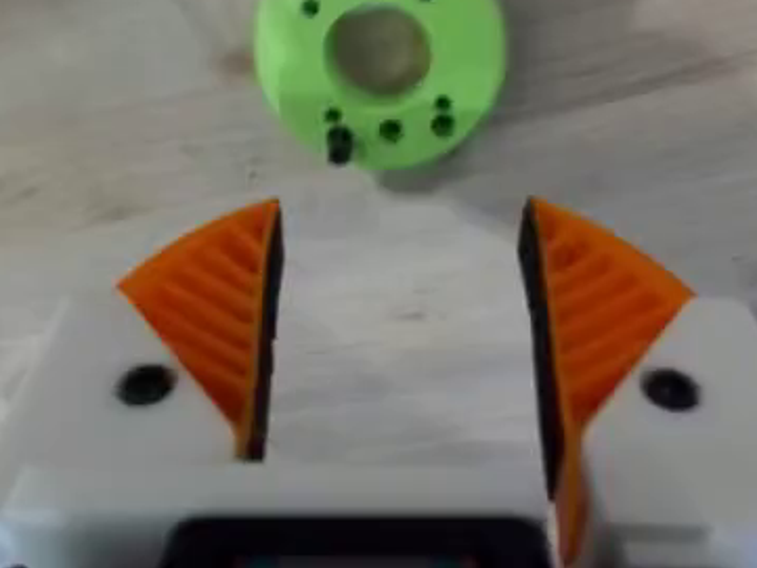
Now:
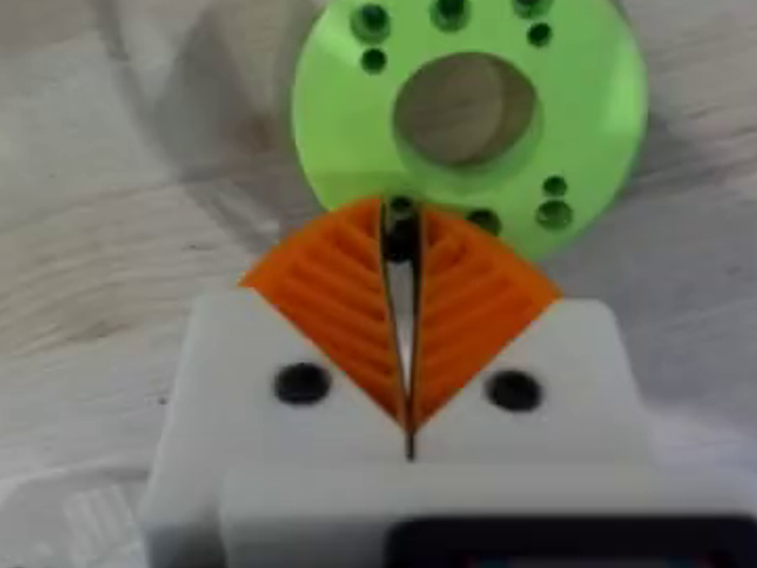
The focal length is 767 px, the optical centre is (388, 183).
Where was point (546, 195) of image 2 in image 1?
[437, 110]
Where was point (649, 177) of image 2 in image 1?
[521, 105]
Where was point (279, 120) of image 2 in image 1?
[250, 53]
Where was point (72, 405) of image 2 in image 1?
[93, 273]
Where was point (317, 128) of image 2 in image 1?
[272, 56]
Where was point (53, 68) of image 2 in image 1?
[89, 10]
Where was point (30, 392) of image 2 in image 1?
[63, 262]
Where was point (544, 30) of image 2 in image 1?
out of view
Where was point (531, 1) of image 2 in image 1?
out of view
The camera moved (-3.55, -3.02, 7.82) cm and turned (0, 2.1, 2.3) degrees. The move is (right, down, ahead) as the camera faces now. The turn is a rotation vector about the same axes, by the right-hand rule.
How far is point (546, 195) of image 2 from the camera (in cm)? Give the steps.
Match in image 1: (437, 110)
Lens distortion: small
With the camera's turn undone = (437, 110) rotated by (0, -2.1, -2.3) degrees = (406, 109)
Disparity in x = 406 − 546 = -140 px
Pixels from centre = 406 − 388 = 18 px
Depth = (focal length × move right − pixels from centre × move ahead) / disparity = (767 × (-3.55) − 18 × 7.82) / (-140) = (-2722.85 − 140.76) / (-140) = -2863.61 / (-140) = 20.5 cm
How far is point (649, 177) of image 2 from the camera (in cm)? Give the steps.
Match in image 1: (521, 105)
Lens distortion: small
With the camera's turn undone = (521, 105) rotated by (0, -2.1, -2.3) degrees = (489, 101)
Disparity in x = 489 − 649 = -160 px
Pixels from centre = 489 − 388 = 101 px
Depth = (focal length × move right − pixels from centre × move ahead) / disparity = (767 × (-3.55) − 101 × 7.82) / (-160) = (-2722.85 − 789.82) / (-160) = -3512.67 / (-160) = 22.0 cm
